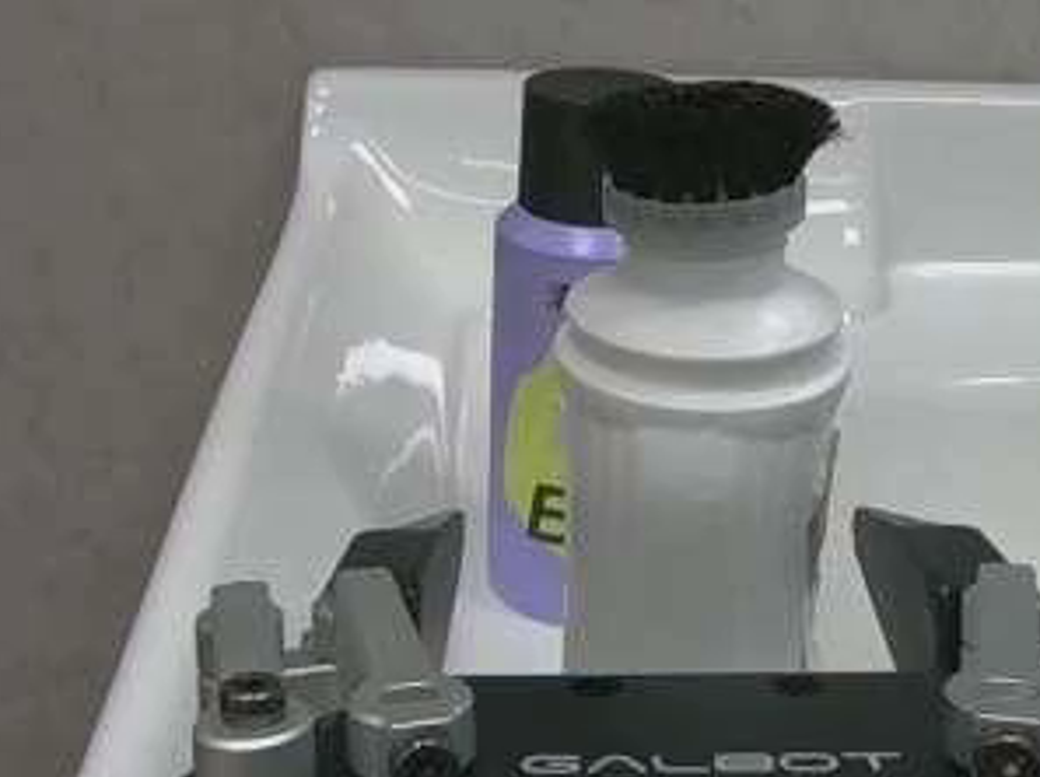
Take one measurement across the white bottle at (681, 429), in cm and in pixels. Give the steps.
Physical size ≈ 3.5 cm
Endpoints: (564, 433), (830, 424)
Size in pixels = √((830 - 564)² + (433 - 424)²) = 266 px
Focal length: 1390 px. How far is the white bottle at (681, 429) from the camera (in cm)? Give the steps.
Distance = focal length × physical size / size in pixels = 1390 × 3.5 / 266 = 18.3 cm
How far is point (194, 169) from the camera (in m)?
0.535
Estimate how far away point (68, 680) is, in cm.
61.6
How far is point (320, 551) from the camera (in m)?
0.301
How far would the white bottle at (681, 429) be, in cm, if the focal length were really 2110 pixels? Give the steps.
Distance = focal length × physical size / size in pixels = 2110 × 3.5 / 266 = 27.8 cm
